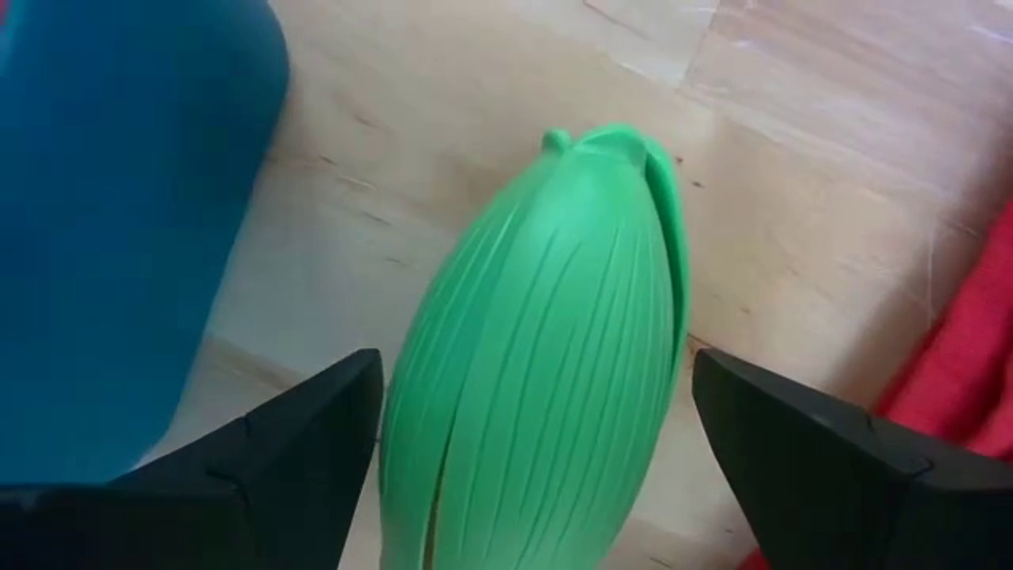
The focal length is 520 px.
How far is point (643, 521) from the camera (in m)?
0.131
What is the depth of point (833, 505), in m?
0.070
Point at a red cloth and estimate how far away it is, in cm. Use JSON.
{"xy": [947, 398], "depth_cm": 11.6}
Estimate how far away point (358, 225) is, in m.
0.120
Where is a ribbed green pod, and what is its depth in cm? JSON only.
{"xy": [532, 387], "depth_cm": 8.2}
